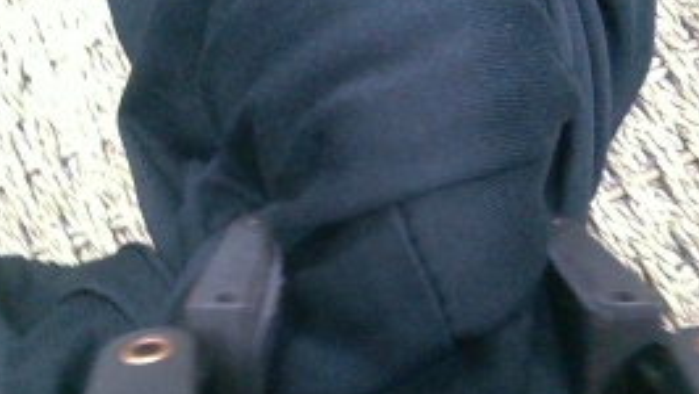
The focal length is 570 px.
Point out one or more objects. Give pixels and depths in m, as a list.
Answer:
- dark bundled cloth (382, 101): 0.074 m

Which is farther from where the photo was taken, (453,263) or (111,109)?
(111,109)

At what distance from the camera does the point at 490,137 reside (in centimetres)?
7.2

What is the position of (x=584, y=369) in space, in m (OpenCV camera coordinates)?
(0.030, 0.022, 0.072)

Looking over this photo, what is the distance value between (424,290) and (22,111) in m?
0.12

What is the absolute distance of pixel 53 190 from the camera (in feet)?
0.46

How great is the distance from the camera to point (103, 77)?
0.482 feet

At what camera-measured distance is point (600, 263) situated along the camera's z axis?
3.14 inches

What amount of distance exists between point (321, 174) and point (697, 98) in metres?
0.12

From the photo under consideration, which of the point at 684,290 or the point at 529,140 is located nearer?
the point at 529,140

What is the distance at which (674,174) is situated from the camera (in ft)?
0.46

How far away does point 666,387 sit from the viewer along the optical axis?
65 millimetres

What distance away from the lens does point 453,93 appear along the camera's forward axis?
73mm

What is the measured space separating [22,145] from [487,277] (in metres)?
0.12

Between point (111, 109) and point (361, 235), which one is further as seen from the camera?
point (111, 109)

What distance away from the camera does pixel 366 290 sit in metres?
0.07

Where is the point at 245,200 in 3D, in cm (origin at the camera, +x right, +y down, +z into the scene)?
(-1.7, 0.1, 9.5)

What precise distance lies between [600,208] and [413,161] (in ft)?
0.27
